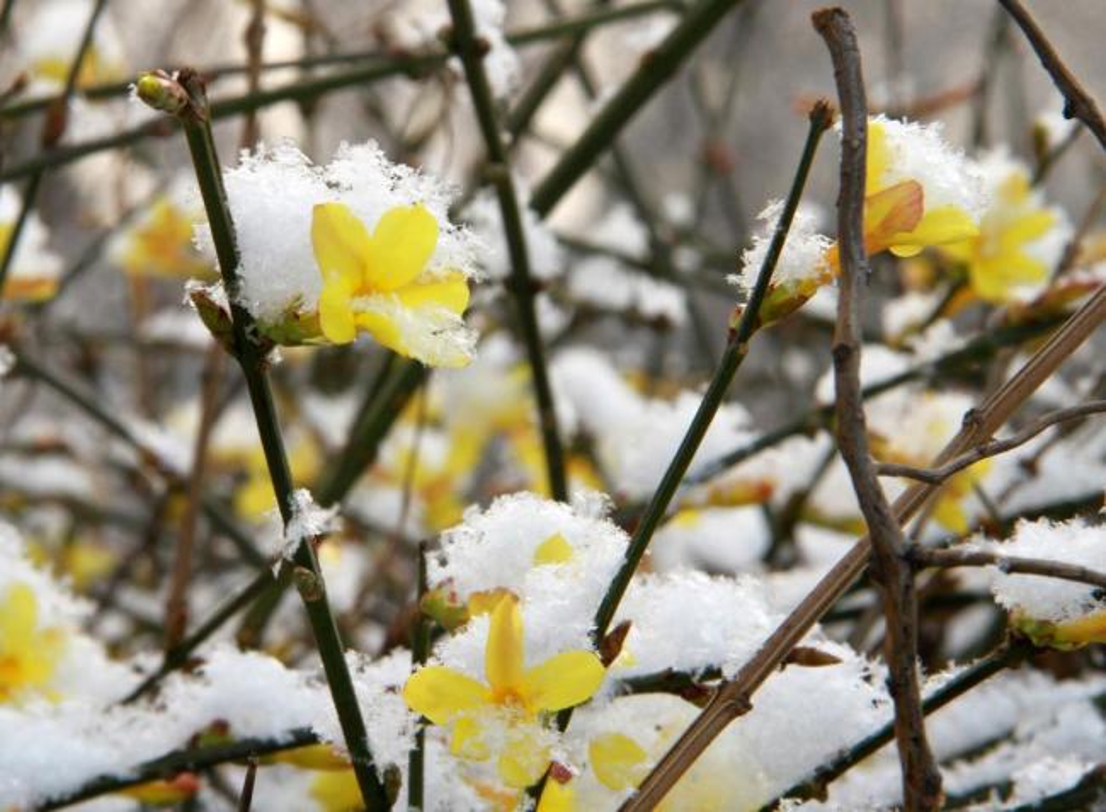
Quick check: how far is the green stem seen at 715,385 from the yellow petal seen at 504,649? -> 3.9 cm.
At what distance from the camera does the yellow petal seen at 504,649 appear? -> 25.2 cm.
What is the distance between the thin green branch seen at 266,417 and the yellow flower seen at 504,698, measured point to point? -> 4.5 cm.
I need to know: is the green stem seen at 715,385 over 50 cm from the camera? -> Nope.
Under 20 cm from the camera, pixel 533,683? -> Nope.
